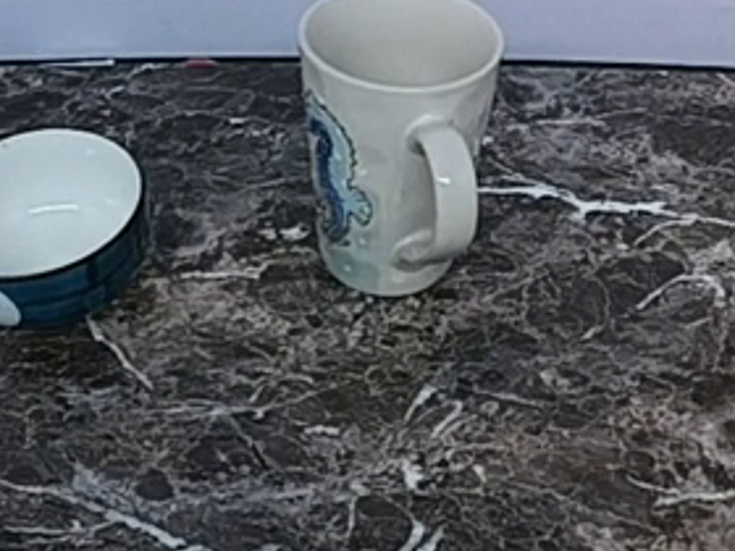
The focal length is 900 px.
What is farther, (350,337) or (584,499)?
(350,337)

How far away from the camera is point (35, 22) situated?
0.624 m

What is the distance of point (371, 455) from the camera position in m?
0.406

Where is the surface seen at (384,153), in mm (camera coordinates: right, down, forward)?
(8, -53, 391)

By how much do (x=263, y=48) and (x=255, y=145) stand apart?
127mm

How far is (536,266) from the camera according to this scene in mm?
491

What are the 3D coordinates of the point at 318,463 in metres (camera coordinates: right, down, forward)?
(-0.021, 0.085, 0.402)

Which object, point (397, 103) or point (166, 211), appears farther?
point (166, 211)

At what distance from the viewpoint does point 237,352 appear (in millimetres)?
444

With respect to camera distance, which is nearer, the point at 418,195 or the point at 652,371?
the point at 418,195

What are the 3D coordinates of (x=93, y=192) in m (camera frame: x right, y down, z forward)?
(-0.144, -0.043, 0.457)

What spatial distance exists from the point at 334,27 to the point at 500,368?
18.4 cm

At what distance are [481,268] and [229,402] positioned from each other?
157 millimetres

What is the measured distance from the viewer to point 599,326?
0.463 m

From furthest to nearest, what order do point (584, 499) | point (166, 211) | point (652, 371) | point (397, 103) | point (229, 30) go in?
point (229, 30), point (166, 211), point (652, 371), point (584, 499), point (397, 103)

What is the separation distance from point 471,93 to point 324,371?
0.503 ft

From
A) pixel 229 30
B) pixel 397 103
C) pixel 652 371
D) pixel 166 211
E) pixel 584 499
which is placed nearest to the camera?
pixel 397 103

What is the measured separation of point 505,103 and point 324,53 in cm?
21.6

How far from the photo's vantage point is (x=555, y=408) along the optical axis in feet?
1.404

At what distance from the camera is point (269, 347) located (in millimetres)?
446

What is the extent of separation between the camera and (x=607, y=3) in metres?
0.626

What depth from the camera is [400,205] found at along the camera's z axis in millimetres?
417

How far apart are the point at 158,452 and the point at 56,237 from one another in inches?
5.22
